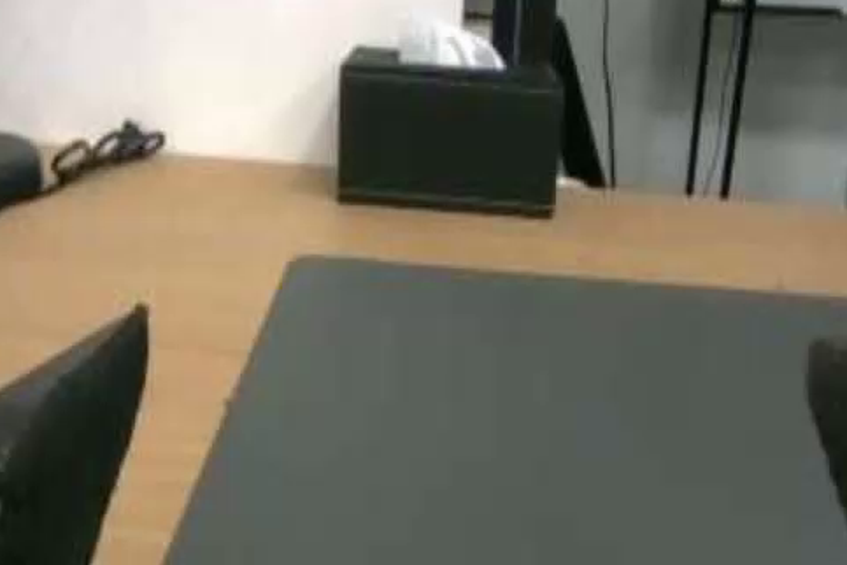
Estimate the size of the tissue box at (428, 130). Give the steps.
Physical size ≈ 19.4 cm
Opposite edges: (340, 124), (561, 140)
Apparent size = √((561 - 340)² + (140 - 124)²) = 222 px
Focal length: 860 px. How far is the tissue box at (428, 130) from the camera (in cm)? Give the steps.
Depth = focal length × physical size / apparent size = 860 × 19.4 / 222 = 75.2 cm
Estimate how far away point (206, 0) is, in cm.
85.4
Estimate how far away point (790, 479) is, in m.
0.418
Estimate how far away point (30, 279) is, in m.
0.586
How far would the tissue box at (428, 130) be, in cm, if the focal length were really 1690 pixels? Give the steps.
Depth = focal length × physical size / apparent size = 1690 × 19.4 / 222 = 147.7 cm
